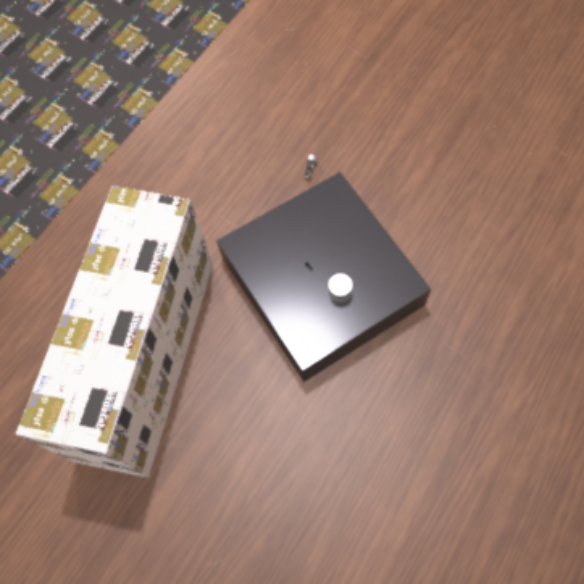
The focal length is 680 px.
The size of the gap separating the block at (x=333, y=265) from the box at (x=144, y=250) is 0.012m.
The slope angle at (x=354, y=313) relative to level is 0°.
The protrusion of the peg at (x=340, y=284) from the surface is 0.021m.
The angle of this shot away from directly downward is 23°.
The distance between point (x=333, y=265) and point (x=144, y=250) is 0.200m.
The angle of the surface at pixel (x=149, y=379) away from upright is 0°.
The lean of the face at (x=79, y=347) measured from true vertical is 90°.
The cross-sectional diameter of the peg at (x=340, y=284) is 0.023m.
